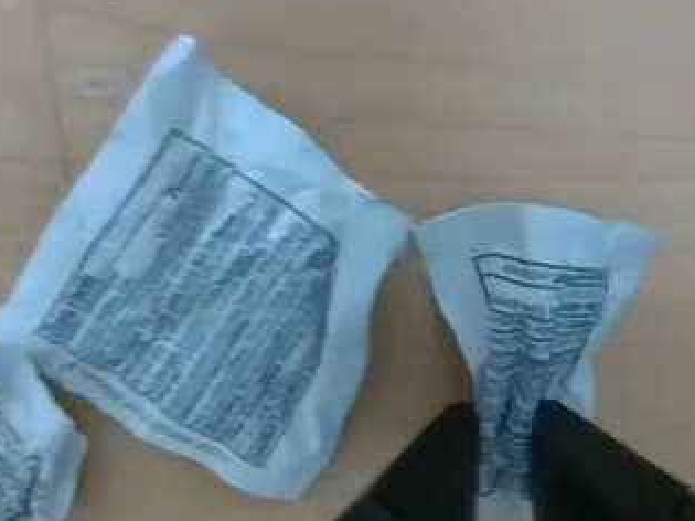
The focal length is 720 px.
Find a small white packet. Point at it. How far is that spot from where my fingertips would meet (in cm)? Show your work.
Where the fingertips would meet: pixel (497, 427), depth ≈ 10.9 cm
Small white packet: pixel (188, 310), depth ≈ 9.7 cm
Ahead = object depth - fingertip depth = 9.7 - 10.9 = -1.2 cm
Right of the fingertips ≈ -4.3 cm
Down from the fingertips ≈ -1.8 cm
Straight-line distance = √(ahead² + right² + down²) = √((-1.2)² + (-4.3)² + (-1.8)²) = 4.8 cm
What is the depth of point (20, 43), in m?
0.088
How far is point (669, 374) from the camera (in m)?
0.116
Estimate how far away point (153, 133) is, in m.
0.091
